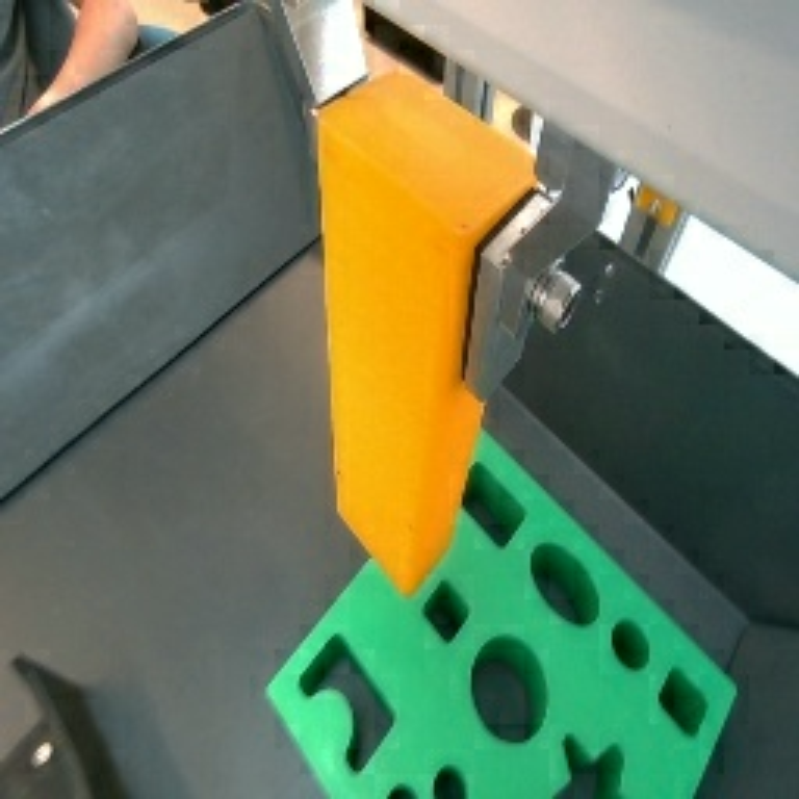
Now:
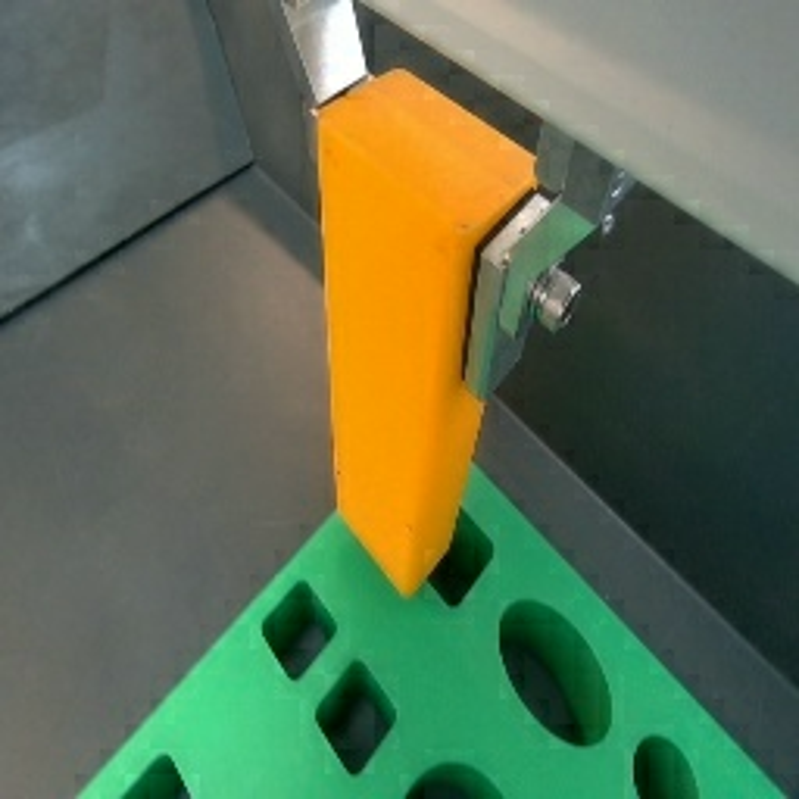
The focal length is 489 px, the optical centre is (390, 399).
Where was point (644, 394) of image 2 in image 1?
[625, 406]
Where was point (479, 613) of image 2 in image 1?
[517, 550]
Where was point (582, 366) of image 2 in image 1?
[583, 387]
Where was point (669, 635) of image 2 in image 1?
[643, 566]
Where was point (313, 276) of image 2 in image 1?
hidden
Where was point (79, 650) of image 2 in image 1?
[259, 584]
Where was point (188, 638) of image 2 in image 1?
[327, 575]
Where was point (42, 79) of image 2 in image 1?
[188, 187]
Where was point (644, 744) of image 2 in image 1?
[619, 624]
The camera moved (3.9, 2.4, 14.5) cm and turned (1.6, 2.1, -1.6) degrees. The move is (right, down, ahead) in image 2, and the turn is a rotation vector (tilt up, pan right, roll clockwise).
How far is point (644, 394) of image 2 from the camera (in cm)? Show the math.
Same point in image 1: (625, 406)
Lens distortion: small
Without the rotation = (625, 406) rotated by (-1.6, -2.1, 1.6) degrees = (603, 426)
Parallax in x = 603 - 644 = -41 px
Pixels from centre = 603 - 390 = 213 px
Depth = (focal length × move right - pixels from centre × move ahead) / parallax = (489 × 3.9 - 213 × 14.5) / (-41) = (1907.1 - 3088.5) / (-41) = -1181.4 / (-41) = 28.8 cm
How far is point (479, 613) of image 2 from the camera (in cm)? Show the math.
Same point in image 1: (517, 550)
Lens distortion: small, but non-square pixels can throw off triangulation
Depth by eye ≈ 23.2 cm
